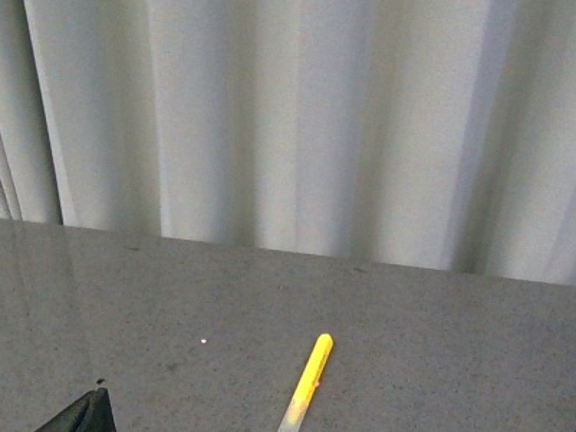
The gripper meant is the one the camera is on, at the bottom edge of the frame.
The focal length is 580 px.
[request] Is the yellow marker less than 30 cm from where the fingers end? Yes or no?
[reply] No
